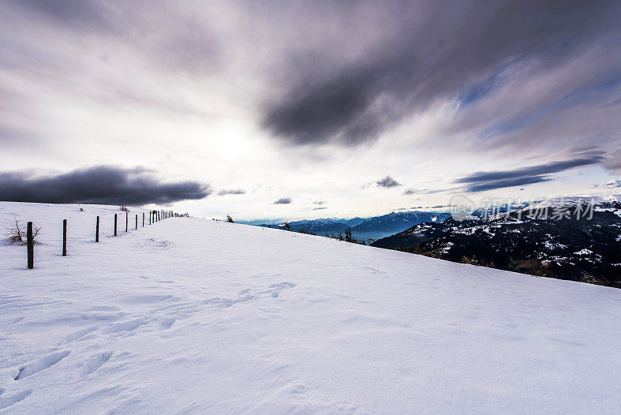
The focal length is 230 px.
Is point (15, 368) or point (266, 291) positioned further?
point (266, 291)

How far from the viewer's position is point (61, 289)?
5.33 metres

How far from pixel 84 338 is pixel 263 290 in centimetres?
375

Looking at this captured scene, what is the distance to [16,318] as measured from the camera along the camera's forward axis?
4033mm

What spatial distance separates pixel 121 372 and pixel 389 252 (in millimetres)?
16994

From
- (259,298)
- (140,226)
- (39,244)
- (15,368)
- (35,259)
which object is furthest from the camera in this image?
(140,226)

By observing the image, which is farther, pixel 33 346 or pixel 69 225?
pixel 69 225

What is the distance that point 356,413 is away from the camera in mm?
2386

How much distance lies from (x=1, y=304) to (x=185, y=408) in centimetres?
514

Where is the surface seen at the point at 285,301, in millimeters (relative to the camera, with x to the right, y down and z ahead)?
(-652, 2442, 5815)

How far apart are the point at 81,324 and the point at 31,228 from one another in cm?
533

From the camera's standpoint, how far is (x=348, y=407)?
2466 mm

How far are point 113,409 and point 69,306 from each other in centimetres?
355

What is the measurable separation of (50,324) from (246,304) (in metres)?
3.40

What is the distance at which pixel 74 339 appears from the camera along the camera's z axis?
369cm

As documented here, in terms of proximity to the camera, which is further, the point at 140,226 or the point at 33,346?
the point at 140,226

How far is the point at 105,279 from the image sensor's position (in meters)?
6.20

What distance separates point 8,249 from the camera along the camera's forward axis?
8497 millimetres

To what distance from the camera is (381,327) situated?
4.55m

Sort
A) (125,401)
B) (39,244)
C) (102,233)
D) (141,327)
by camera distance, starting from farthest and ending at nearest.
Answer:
(102,233) → (39,244) → (141,327) → (125,401)

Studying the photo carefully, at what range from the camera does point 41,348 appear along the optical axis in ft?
11.0

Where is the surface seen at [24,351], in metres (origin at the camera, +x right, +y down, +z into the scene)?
(-4.14, 2.10, 3.27)

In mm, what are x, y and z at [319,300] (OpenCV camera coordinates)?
(225, 2507, 6024)
